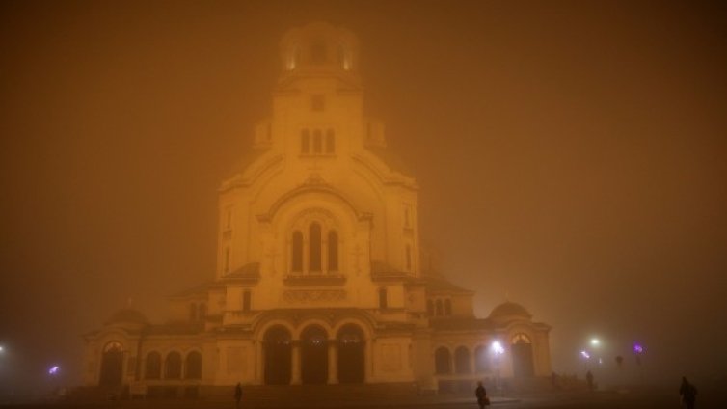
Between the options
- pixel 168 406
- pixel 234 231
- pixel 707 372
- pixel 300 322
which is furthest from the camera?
pixel 707 372

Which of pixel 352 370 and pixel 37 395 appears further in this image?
pixel 37 395

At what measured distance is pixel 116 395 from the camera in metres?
39.0

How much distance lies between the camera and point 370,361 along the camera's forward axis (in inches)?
1422

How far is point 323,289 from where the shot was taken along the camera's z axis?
125 ft

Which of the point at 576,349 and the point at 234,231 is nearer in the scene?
the point at 234,231

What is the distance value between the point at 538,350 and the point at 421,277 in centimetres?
1095

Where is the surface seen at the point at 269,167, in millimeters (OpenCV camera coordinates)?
(-7285, -2876, 44844)

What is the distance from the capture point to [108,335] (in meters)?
41.8

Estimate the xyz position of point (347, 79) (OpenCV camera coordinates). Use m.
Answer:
(-1.32, -10.34, 47.91)

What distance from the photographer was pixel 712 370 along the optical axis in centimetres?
6838

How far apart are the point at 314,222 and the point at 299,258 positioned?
269cm

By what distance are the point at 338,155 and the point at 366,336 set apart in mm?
14800

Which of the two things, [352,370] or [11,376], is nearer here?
[352,370]

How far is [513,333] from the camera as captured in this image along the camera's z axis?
43125 millimetres

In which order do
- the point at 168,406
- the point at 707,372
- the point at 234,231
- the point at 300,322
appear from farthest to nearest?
the point at 707,372 → the point at 234,231 → the point at 300,322 → the point at 168,406

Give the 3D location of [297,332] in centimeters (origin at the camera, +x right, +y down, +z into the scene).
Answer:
(-413, 798, 3616)

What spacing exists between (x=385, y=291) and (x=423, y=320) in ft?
16.0

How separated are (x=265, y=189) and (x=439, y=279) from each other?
17.3m

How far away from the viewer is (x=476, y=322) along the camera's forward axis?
44344 millimetres

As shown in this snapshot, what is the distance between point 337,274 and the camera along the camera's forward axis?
3897cm

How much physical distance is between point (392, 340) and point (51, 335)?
51006 millimetres

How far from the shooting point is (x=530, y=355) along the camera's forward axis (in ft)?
142
